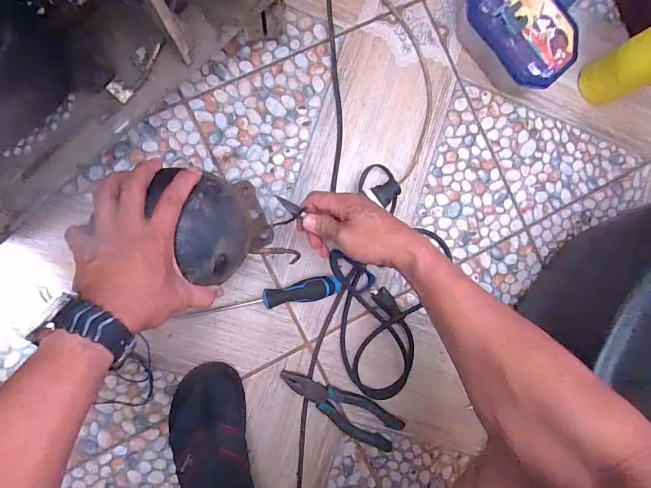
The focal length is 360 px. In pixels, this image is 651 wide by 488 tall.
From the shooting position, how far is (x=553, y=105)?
59.6cm

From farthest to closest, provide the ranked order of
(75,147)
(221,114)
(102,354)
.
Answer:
(221,114) > (75,147) > (102,354)

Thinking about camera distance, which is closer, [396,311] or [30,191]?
[30,191]

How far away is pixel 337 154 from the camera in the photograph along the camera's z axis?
550mm

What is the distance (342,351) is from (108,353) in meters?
0.345

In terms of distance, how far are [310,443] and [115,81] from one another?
554 mm

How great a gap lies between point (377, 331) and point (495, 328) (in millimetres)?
259

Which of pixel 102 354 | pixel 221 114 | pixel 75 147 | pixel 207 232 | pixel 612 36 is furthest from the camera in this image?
pixel 612 36

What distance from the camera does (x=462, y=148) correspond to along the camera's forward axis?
578mm

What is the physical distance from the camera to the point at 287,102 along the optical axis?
54.1cm

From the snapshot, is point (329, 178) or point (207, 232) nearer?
point (207, 232)

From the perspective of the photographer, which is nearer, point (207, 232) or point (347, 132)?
point (207, 232)

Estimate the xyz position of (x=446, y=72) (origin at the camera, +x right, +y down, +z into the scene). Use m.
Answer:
(0.193, -0.274, 0.570)

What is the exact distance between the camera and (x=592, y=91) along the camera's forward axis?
0.584 m

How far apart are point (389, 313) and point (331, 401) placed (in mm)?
162

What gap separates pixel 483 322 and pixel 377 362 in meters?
0.272

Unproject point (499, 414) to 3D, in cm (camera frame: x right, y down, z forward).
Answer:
(14.3, 14.1, 29.5)

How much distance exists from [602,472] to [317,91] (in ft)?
1.746

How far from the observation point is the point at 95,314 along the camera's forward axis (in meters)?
0.271

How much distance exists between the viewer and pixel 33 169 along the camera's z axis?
39.9 cm

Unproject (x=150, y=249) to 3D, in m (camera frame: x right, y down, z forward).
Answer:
(-0.156, 0.005, 0.320)

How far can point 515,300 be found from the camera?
1.930 feet

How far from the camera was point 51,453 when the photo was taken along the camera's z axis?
223 mm
